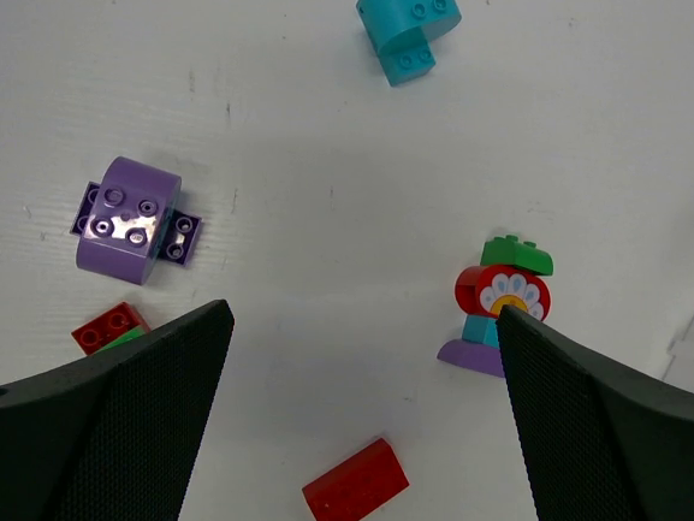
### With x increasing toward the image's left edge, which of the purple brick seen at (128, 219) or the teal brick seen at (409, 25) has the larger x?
The purple brick.

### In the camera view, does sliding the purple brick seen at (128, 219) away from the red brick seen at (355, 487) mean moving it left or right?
Left.

